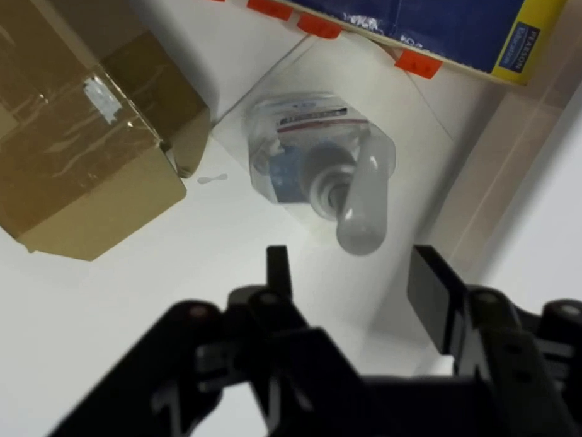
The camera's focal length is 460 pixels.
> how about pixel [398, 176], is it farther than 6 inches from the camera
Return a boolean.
true
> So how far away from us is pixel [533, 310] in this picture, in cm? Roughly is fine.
about 25 centimetres
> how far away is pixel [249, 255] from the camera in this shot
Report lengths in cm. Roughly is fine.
about 36 centimetres
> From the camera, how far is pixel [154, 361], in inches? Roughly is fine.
about 4 inches
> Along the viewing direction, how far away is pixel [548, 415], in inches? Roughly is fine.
about 3 inches
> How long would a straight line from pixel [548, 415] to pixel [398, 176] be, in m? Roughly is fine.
about 0.28 metres
